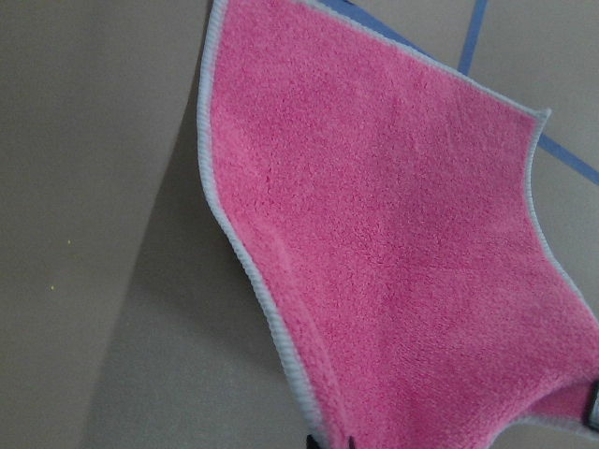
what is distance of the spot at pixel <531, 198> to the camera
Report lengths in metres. 0.325 metres
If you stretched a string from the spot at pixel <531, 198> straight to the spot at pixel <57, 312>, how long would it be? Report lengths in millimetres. 316 millimetres
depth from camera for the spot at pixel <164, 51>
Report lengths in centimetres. 19.5 centimetres
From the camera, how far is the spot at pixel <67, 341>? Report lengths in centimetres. 19.0 centimetres
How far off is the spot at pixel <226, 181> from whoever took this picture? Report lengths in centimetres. 21.0 centimetres
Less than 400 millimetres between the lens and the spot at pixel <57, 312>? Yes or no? yes
